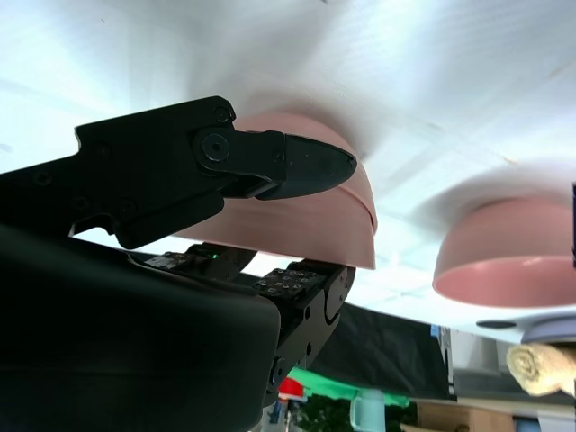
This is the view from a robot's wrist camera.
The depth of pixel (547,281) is 29.1 cm.
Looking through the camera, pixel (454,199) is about 28.1 cm away.
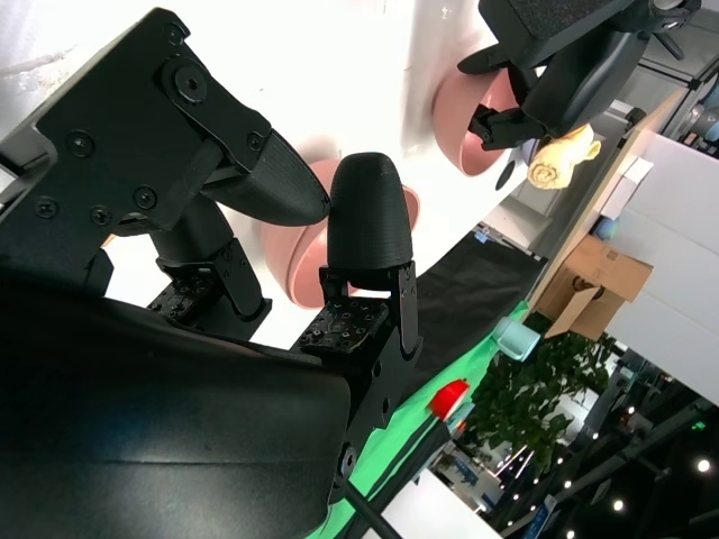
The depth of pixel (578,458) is 485.8 cm.
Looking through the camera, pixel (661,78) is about 151.8 cm away.
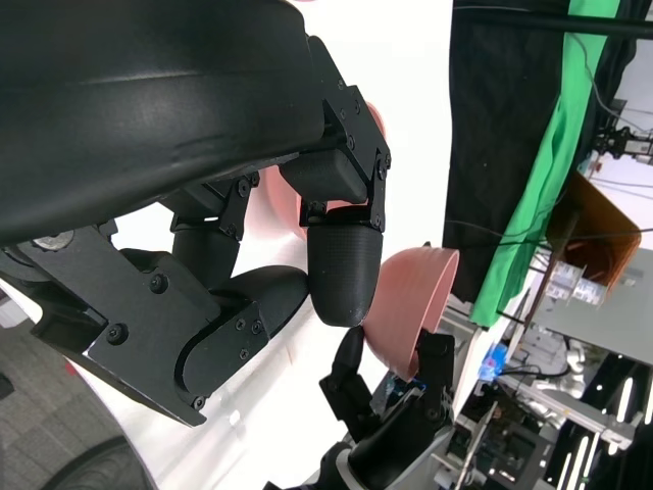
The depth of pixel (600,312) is 121.8 cm.
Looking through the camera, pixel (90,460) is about 91.2 cm away.
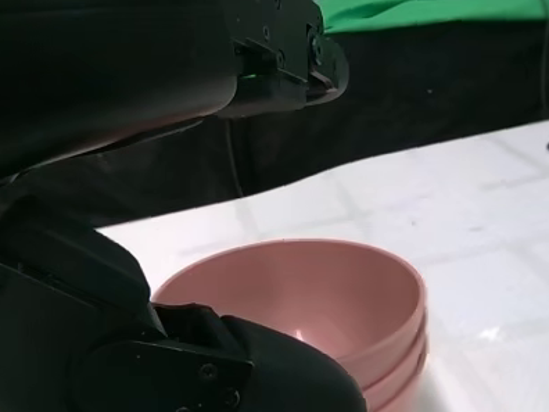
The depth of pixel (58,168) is 74.8 cm.
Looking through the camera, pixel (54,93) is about 6.6 cm away.
